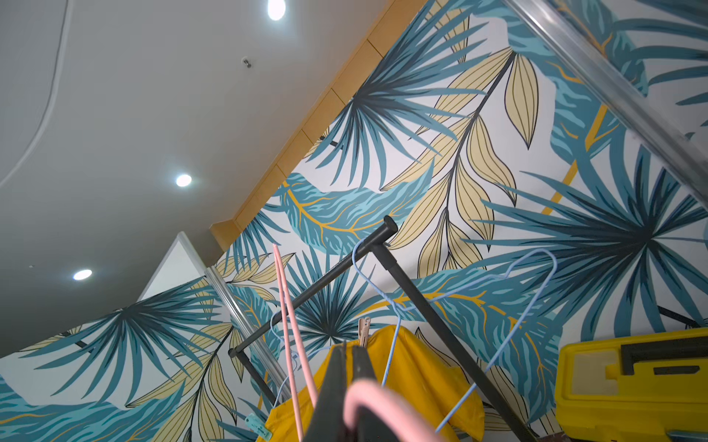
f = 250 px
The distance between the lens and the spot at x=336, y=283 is 0.82 meters.
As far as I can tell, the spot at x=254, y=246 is 0.94 meters from the camera.
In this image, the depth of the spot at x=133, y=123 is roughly 1.62 meters.
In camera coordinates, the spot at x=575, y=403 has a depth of 0.43 meters.
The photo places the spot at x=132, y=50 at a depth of 1.34 meters.
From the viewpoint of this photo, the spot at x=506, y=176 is 0.58 meters away.
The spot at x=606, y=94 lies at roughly 0.47 meters from the camera.
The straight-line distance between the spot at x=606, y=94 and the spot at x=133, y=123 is 2.24 meters.
